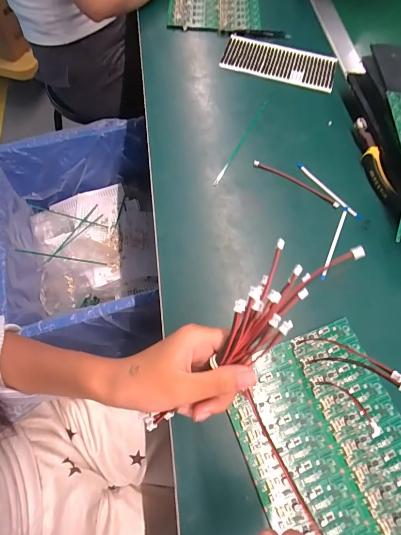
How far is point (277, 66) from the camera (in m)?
0.552
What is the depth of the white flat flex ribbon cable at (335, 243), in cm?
41.9
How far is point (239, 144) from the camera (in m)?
0.480
